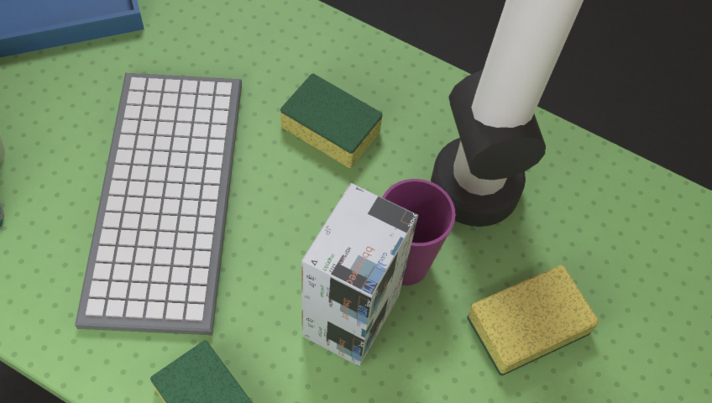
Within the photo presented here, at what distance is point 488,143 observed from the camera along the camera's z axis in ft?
2.62

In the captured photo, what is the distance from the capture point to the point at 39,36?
3.257 ft

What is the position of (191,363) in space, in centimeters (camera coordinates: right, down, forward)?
(-15.0, 14.9, 80.7)

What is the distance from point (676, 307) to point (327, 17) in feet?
1.69

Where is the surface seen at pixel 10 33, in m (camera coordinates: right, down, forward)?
(-0.399, -0.194, 1.017)

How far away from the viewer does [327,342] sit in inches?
32.85

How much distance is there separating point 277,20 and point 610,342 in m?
0.53

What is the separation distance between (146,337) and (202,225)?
0.12 m

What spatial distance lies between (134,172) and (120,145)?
3.8 centimetres

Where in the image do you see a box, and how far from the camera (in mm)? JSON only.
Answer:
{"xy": [355, 272], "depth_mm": 706}

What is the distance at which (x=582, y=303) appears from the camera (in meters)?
0.85

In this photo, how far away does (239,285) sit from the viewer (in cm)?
88.1

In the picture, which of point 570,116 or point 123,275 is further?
point 570,116

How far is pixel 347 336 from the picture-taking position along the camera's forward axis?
796 millimetres

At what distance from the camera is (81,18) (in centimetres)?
103.3

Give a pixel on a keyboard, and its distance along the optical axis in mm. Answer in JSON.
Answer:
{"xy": [163, 207], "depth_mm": 900}

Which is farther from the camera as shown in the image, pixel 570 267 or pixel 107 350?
pixel 570 267

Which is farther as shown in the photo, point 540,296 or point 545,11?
point 540,296

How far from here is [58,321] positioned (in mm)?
853
